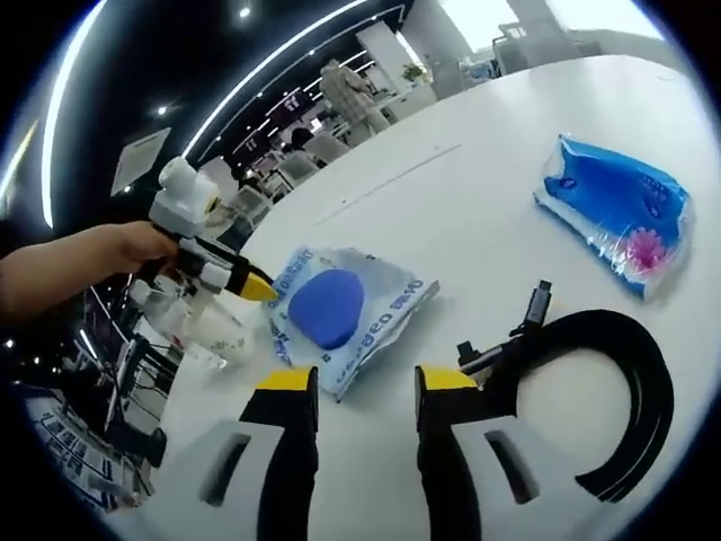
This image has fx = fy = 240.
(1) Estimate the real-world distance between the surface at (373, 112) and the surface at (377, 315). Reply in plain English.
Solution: Going straight from the surface at (373, 112) to the surface at (377, 315) covers 105.9 inches.
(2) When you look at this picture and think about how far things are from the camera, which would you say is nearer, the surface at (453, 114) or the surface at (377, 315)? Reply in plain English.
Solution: For the surface at (453, 114) versus the surface at (377, 315), closer to the camera is the surface at (377, 315).
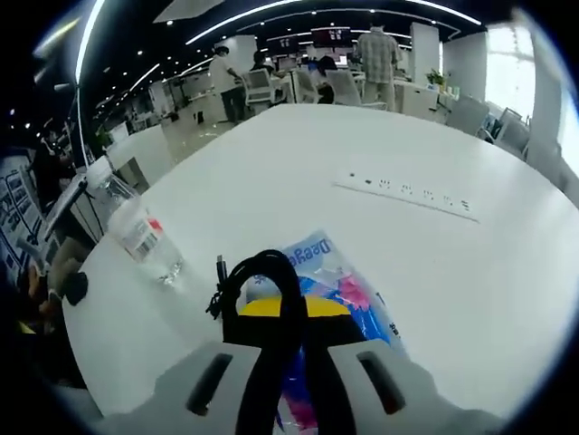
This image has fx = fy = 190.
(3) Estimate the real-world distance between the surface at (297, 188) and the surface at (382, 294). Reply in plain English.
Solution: Going straight from the surface at (297, 188) to the surface at (382, 294) covers 8.5 inches.
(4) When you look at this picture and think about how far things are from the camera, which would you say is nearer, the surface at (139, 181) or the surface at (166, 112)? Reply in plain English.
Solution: For the surface at (139, 181) versus the surface at (166, 112), closer to the camera is the surface at (139, 181).
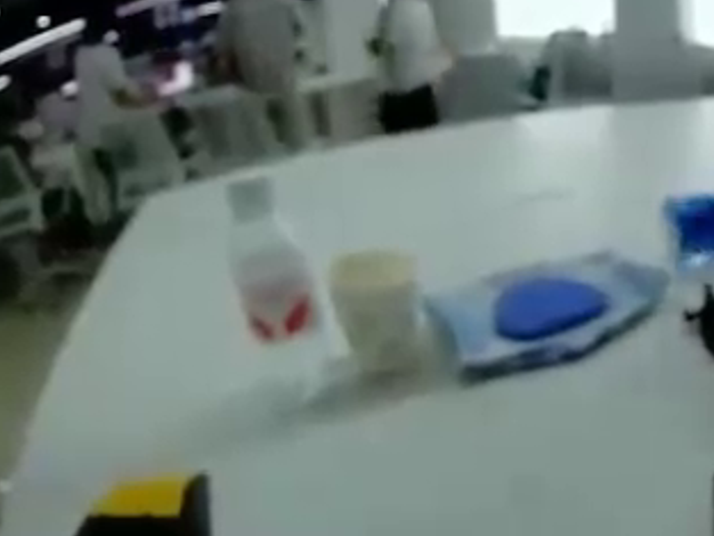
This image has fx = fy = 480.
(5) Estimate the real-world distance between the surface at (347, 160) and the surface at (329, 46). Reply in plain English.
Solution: Going straight from the surface at (347, 160) to the surface at (329, 46) covers 195.8 inches.
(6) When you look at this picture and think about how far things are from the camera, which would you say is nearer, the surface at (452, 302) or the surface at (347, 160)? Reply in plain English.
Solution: For the surface at (452, 302) versus the surface at (347, 160), closer to the camera is the surface at (452, 302).
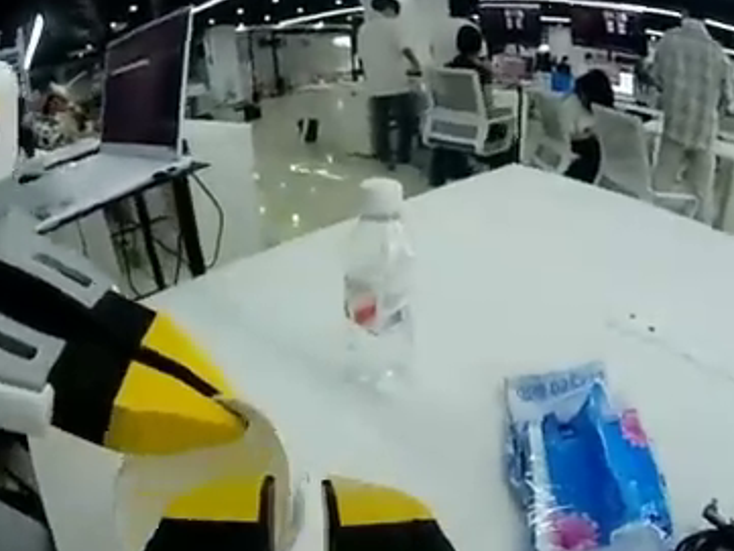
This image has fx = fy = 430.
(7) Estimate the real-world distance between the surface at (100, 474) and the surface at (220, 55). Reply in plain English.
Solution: Going straight from the surface at (100, 474) to the surface at (220, 55) covers 244.2 inches.
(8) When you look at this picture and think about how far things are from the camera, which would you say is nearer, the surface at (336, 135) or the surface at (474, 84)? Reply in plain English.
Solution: For the surface at (336, 135) versus the surface at (474, 84), closer to the camera is the surface at (474, 84).
